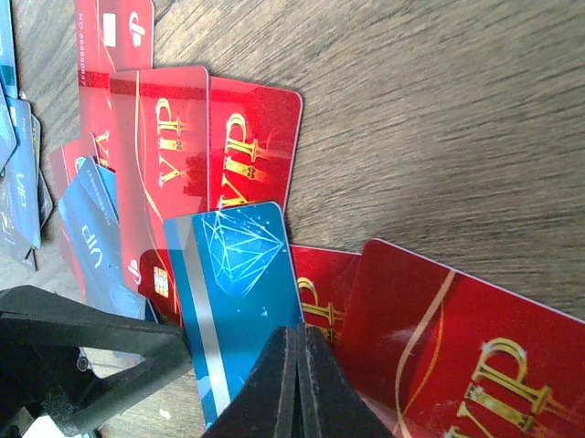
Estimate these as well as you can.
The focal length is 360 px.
<question>Which of point (441, 172) and point (126, 77) is at the greater distance from the camera? Reply in plain English.</question>
<answer>Of point (441, 172) and point (126, 77), the one farther from the camera is point (126, 77).</answer>
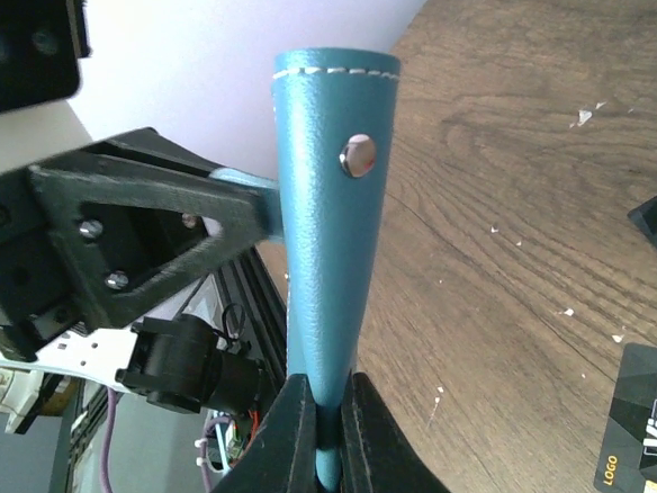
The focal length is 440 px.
<question>Which of point (359, 71) and point (132, 383) is at the greater distance from the camera? Reply in plain English.</question>
<answer>Of point (359, 71) and point (132, 383), the one farther from the camera is point (132, 383).</answer>
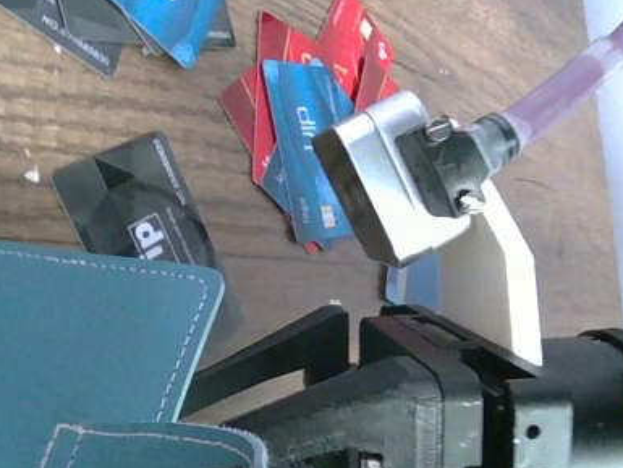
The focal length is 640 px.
<question>Which of point (267, 96) and point (405, 161) is at the greater distance from the camera? Reply in plain English.</question>
<answer>Of point (267, 96) and point (405, 161), the one farther from the camera is point (267, 96).</answer>
